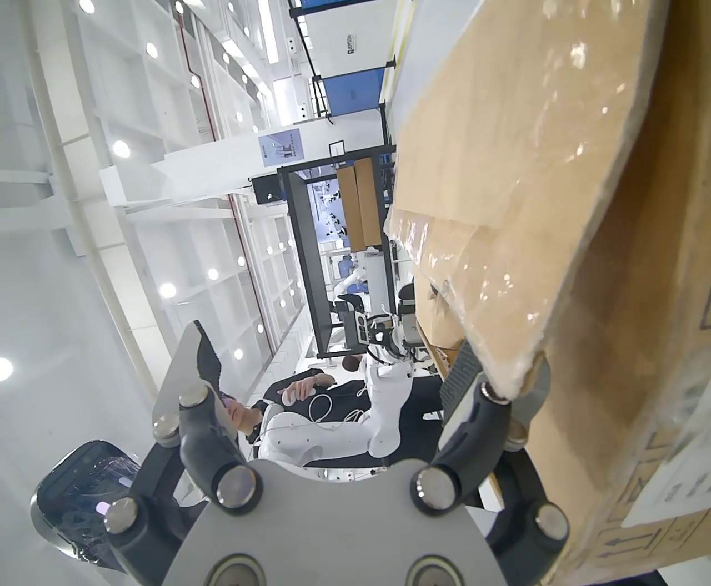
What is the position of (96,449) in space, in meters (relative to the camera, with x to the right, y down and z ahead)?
(-0.456, 0.278, 0.464)

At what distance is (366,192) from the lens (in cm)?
94.6

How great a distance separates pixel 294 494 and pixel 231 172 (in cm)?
517.0

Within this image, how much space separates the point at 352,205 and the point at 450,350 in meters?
0.788

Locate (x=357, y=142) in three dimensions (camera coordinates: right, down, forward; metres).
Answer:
(0.129, -2.378, 4.136)

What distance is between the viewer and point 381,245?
39.35 inches

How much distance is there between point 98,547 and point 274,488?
2.002ft

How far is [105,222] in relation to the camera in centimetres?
353.7

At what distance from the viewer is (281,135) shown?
409.1 cm

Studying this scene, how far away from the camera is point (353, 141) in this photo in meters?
4.130

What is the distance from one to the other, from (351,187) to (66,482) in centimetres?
99.8

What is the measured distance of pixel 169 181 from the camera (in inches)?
171.86

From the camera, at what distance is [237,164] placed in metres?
4.340

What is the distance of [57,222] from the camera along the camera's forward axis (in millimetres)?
3149

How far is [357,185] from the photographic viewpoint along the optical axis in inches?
37.40

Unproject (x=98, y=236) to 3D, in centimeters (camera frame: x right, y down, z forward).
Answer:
(-347.2, -82.5, 358.9)
